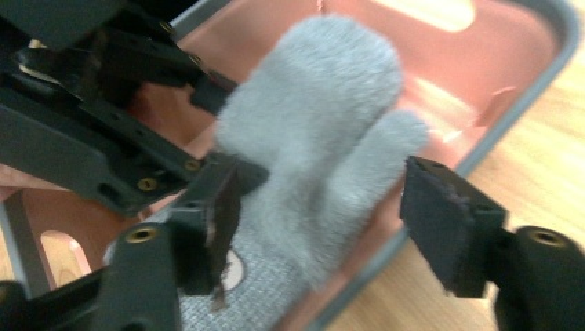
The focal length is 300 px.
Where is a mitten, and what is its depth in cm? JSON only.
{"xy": [318, 131], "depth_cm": 16.0}
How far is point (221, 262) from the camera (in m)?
0.080
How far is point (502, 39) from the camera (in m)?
0.165
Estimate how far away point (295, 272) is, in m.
0.141
